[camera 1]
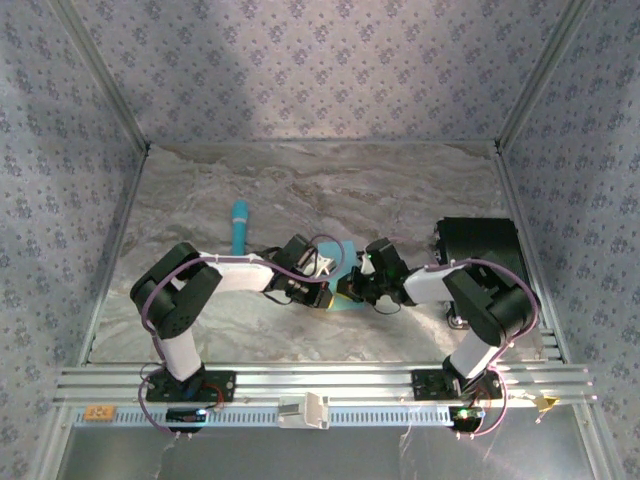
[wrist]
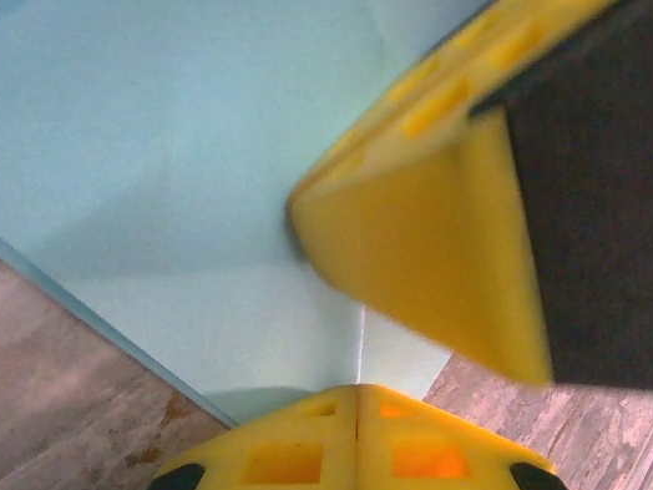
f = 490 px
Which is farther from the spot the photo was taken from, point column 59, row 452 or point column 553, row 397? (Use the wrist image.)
Point column 553, row 397 is deeper.
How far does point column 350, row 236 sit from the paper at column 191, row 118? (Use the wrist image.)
My estimate is 2.8 cm.
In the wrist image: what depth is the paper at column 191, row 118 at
Estimated at 6.9 cm.
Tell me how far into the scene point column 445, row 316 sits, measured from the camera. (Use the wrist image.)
I'd estimate 6.1 cm.
